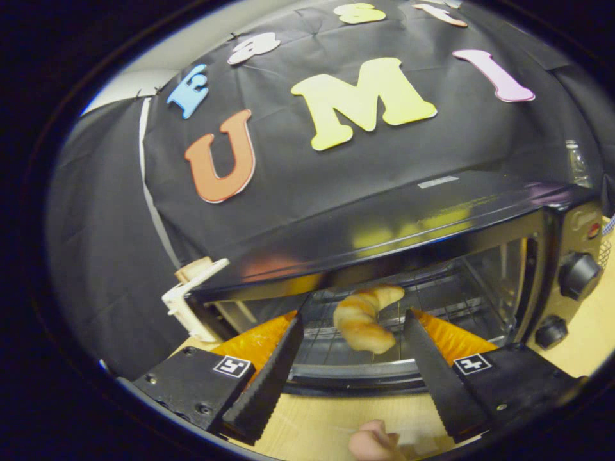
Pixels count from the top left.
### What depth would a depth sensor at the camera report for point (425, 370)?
71mm.

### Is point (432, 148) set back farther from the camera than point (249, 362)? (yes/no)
Yes.

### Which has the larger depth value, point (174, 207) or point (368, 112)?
Point (174, 207).

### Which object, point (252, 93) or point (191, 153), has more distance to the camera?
Point (191, 153).

